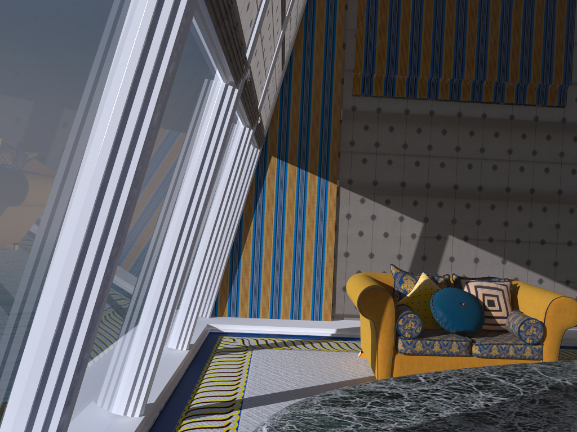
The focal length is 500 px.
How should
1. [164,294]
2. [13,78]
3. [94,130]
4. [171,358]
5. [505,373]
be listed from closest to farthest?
[505,373] → [164,294] → [94,130] → [171,358] → [13,78]

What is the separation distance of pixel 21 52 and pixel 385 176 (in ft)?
65.4

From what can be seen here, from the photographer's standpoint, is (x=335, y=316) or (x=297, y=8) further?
(x=335, y=316)

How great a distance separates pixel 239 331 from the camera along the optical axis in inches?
224

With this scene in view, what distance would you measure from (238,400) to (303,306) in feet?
8.37

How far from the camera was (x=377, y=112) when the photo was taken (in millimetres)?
6171

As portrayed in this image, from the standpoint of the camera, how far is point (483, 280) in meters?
4.60

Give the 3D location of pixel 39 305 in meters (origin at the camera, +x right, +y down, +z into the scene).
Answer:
(-1.93, 0.63, 3.71)

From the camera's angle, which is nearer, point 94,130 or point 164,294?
point 164,294

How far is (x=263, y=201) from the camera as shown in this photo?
6.11 m

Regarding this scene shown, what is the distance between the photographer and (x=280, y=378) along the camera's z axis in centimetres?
419

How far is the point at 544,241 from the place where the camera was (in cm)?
627

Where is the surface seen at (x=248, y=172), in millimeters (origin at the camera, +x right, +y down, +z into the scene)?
(-613, -588, 5995)

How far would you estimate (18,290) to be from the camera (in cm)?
1996

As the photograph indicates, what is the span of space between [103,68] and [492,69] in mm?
19858

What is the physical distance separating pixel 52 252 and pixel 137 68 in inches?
843

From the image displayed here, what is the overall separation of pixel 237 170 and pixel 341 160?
1941 mm

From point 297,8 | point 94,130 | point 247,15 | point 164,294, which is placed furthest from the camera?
point 297,8

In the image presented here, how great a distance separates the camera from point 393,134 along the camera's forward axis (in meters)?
6.18

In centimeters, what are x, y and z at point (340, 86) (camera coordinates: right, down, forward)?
(51, -166, 612)

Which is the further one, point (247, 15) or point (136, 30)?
point (136, 30)

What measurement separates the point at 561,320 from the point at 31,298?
2078cm

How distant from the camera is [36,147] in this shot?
20.5 m
